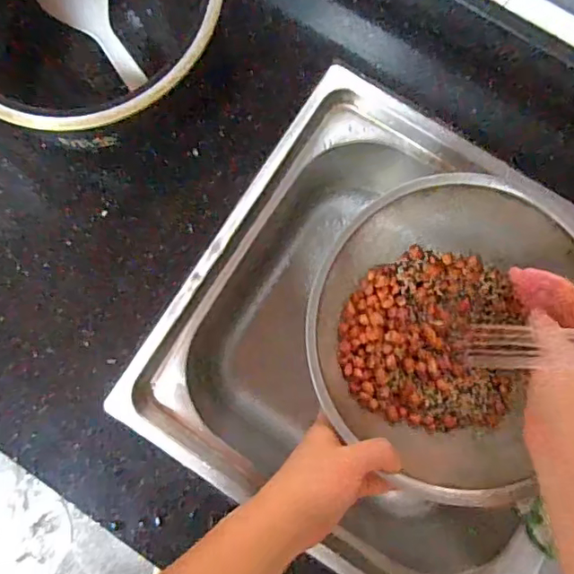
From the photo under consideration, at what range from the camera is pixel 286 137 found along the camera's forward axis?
0.53m

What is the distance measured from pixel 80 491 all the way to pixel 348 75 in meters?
0.47

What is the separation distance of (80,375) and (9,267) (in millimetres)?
125

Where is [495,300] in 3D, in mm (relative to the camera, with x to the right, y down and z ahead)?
(178, 10, 482)

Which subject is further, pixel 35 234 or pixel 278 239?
pixel 278 239

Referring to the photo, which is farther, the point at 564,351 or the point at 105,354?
the point at 105,354

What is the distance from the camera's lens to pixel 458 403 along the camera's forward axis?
46.3cm

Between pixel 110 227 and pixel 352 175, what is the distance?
29.8cm

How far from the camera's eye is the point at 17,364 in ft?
1.64

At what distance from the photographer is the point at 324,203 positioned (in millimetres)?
669

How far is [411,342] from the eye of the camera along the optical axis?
468 mm

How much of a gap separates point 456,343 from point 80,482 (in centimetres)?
35.7

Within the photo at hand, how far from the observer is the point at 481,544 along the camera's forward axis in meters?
0.52

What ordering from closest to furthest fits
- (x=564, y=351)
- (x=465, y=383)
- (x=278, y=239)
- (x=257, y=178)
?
(x=564, y=351)
(x=465, y=383)
(x=257, y=178)
(x=278, y=239)

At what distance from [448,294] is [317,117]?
8.28 inches

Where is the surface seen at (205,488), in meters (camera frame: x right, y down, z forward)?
(-0.074, 0.179, 0.496)

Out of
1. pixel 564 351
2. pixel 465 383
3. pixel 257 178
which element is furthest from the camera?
pixel 257 178

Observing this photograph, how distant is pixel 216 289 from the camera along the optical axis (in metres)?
0.53

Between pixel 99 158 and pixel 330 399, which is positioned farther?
pixel 99 158

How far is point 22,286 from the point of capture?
19.97 inches

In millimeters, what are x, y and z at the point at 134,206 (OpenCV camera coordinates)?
(-149, -79, 520)

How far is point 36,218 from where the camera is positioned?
51.2 centimetres

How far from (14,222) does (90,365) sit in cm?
15.8
